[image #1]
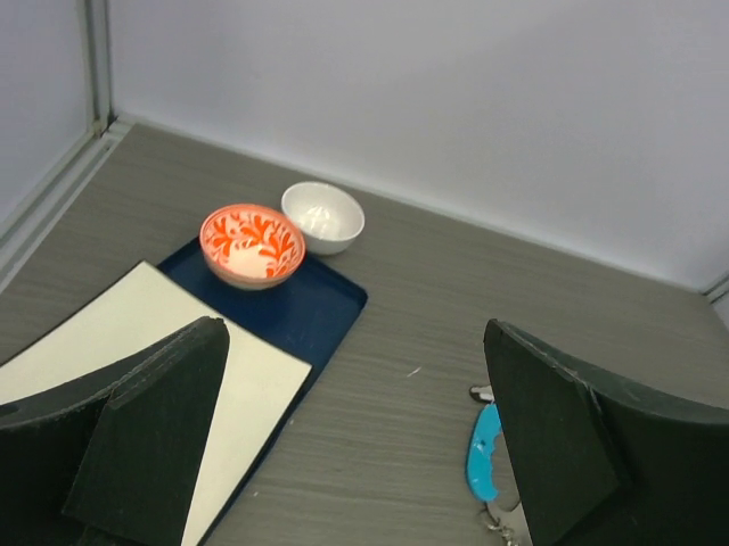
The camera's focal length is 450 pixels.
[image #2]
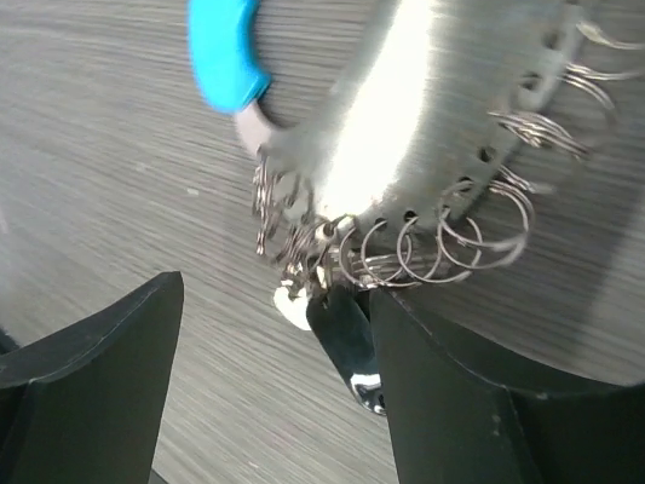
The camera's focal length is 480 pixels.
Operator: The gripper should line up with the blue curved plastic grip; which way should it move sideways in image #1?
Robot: Right.
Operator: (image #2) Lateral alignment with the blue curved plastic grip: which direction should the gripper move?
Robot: Left.
